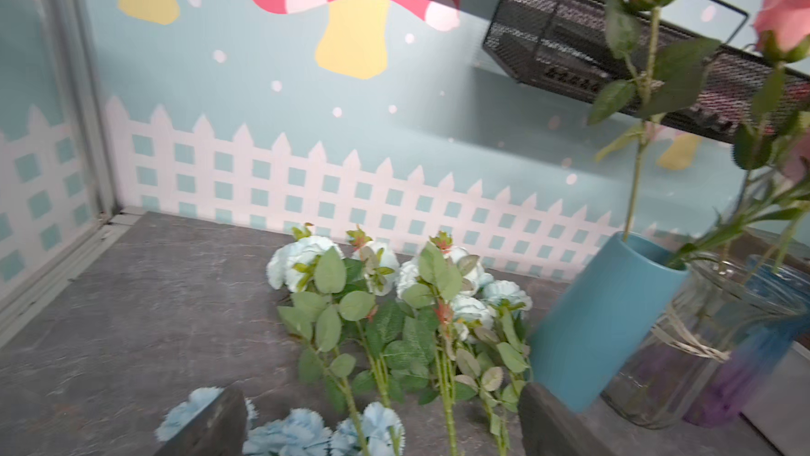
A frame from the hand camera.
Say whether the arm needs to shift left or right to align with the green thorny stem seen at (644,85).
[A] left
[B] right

B

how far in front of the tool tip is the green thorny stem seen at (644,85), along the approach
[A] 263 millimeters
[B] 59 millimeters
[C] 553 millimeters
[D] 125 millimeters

A

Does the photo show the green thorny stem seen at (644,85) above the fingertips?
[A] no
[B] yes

B

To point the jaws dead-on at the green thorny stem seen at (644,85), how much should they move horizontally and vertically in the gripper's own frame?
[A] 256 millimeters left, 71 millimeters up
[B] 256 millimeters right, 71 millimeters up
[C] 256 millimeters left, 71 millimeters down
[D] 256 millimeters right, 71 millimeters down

B

